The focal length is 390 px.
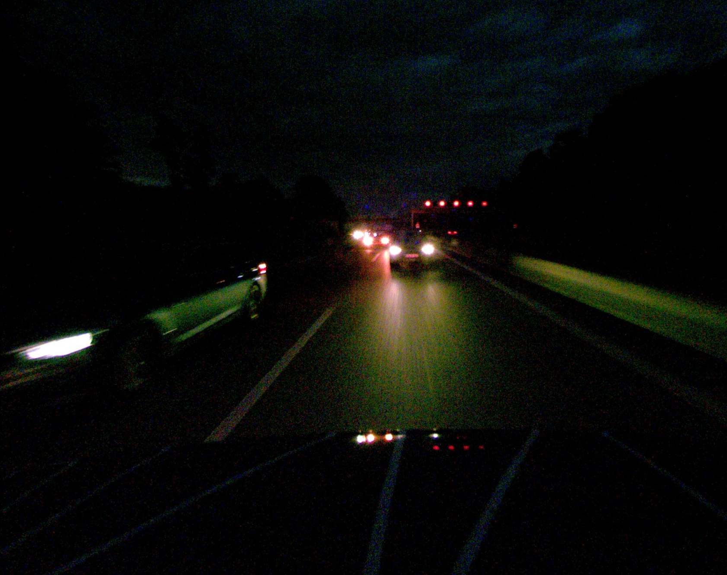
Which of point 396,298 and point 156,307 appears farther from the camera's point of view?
point 396,298

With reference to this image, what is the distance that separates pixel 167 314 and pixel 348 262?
15.4 meters

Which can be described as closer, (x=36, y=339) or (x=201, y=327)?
(x=36, y=339)

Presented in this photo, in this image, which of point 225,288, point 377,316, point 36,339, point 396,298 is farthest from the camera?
point 396,298

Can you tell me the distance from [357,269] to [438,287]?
6114 mm

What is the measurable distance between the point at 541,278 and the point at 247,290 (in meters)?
7.18

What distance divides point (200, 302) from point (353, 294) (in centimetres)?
541

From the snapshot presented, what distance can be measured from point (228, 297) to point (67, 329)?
2212mm

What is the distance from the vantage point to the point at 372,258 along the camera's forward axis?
2265 centimetres

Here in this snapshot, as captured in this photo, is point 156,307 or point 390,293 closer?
point 156,307

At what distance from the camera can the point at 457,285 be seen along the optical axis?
11218mm

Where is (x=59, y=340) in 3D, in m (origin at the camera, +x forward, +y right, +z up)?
(3.80, -2.61, -0.43)

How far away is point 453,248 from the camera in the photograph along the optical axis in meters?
26.3

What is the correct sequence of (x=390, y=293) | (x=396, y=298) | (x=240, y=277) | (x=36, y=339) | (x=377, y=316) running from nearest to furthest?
(x=36, y=339) → (x=240, y=277) → (x=377, y=316) → (x=396, y=298) → (x=390, y=293)

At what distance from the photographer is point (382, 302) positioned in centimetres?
915

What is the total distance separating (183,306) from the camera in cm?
502

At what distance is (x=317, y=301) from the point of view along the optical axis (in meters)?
9.64

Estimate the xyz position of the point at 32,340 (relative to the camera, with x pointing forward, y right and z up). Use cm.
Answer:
(380, -283, -43)

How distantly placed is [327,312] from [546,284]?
17.4ft

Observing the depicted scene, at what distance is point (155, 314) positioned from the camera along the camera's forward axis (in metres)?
4.53

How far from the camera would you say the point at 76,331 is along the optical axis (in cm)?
391

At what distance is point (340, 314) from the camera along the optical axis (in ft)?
26.5

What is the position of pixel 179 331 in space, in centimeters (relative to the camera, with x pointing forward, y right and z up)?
(486, -208, -48)
